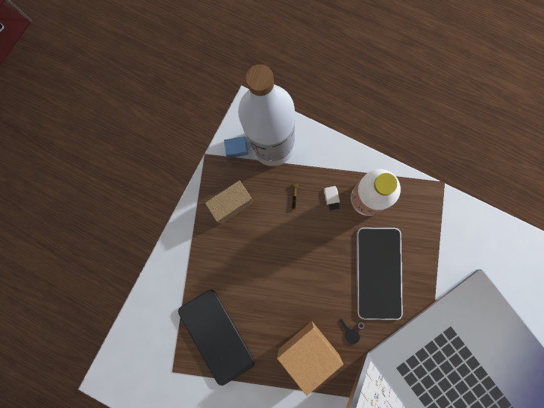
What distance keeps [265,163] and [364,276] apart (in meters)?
0.25

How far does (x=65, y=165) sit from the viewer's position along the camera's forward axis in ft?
5.88

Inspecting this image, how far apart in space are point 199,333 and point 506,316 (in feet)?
1.64

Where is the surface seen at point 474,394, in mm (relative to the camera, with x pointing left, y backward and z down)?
(-321, -723, 302)

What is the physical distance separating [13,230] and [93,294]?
402 millimetres

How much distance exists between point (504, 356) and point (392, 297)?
0.20 metres

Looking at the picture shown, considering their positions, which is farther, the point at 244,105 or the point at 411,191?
the point at 411,191

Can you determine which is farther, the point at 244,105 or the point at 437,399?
the point at 437,399

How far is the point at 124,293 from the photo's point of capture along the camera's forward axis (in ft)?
5.66

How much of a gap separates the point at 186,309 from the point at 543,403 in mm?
587

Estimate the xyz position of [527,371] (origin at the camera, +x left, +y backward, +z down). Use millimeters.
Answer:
(-405, -723, 266)

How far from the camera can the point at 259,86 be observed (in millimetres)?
499

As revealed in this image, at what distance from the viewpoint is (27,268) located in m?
1.75

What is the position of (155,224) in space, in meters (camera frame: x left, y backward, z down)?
(0.442, -1.749, 0.076)

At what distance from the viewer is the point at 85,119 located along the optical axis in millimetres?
1812

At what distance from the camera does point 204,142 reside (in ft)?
5.83

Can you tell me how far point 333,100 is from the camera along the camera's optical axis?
5.806ft

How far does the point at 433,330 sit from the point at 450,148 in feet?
3.76

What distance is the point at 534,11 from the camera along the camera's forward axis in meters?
1.77

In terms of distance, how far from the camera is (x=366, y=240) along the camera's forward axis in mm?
764
